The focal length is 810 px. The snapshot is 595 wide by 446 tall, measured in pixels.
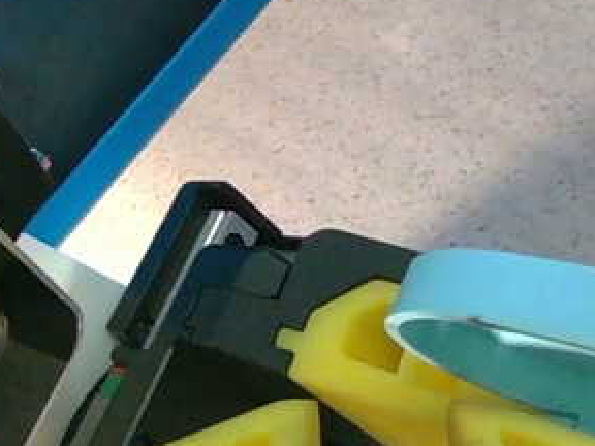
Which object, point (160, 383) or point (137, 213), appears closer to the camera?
point (160, 383)

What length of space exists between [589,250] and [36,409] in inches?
13.48

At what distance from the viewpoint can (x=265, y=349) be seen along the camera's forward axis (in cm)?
12.7

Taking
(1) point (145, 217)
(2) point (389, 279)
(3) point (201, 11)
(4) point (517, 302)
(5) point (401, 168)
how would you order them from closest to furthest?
(4) point (517, 302), (2) point (389, 279), (5) point (401, 168), (1) point (145, 217), (3) point (201, 11)

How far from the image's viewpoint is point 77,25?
668 mm

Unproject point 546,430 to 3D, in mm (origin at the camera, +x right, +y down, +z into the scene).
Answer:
(25, 21, 81)

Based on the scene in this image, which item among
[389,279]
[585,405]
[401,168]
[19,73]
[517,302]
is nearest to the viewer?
[517,302]

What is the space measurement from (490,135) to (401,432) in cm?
37.4

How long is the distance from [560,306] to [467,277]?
0.01 m

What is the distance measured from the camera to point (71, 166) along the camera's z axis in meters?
0.72

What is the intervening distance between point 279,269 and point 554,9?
417mm

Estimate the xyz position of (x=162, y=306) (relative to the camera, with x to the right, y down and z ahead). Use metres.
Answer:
(-0.024, 0.015, 0.149)

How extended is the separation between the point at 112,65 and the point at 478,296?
2.170ft

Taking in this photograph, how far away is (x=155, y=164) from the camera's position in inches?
25.25

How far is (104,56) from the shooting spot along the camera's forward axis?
693 mm

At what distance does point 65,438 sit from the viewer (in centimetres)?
14.1

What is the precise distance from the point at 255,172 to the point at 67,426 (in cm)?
43.6

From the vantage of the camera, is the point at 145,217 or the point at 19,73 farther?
the point at 19,73

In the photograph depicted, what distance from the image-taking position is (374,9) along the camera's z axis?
587 millimetres

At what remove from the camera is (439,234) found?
0.46 meters

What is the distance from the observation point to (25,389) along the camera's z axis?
0.356ft

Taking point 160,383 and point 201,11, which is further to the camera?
point 201,11

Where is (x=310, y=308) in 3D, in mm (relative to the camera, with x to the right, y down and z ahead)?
(2, 13, 129)
